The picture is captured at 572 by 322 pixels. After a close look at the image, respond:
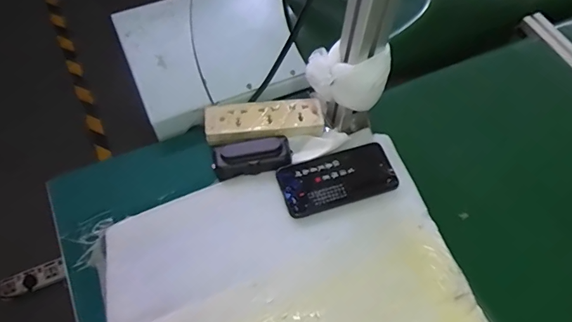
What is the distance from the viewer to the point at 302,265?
1.758 ft

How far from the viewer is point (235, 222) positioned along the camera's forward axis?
21.86 inches

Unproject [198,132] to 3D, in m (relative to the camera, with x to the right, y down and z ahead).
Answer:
(-0.130, -0.042, 0.641)

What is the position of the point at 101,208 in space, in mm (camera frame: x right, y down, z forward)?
(-246, 63, 578)

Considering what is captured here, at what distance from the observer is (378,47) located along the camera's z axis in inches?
19.95

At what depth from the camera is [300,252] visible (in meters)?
0.54

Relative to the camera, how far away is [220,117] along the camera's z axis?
2.034 feet

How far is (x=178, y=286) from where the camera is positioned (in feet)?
1.70

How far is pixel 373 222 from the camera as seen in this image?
0.56 m

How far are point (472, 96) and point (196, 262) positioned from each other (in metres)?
0.54

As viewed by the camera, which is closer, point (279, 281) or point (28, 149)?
point (279, 281)

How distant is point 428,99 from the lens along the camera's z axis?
76.8cm

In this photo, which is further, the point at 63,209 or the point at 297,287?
the point at 63,209

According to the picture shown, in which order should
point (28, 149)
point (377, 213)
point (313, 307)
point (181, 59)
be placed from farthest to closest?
point (28, 149) → point (181, 59) → point (377, 213) → point (313, 307)

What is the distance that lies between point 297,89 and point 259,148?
0.460 feet

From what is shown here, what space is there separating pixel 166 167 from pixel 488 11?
650 mm

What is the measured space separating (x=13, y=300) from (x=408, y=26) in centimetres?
129.5

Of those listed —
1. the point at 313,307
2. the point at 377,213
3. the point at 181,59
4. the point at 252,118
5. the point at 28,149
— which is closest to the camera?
the point at 313,307

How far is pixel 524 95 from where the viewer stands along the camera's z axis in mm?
723

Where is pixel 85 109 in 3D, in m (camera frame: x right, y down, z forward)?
(-0.825, -0.213, 1.785)

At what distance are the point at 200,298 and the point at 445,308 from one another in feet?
0.95

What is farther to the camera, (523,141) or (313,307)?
(523,141)
